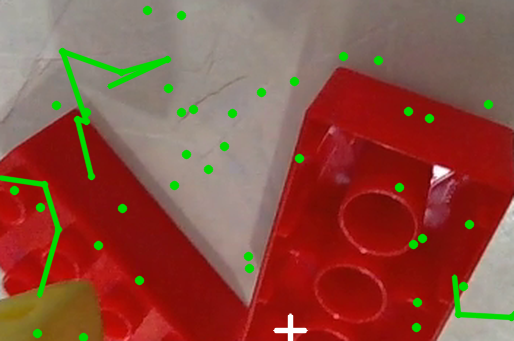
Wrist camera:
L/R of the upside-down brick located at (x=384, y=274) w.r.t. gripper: right
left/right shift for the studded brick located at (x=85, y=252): left by 5 centimeters
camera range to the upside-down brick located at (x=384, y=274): 9 centimeters
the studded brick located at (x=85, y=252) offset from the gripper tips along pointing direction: 2 centimeters
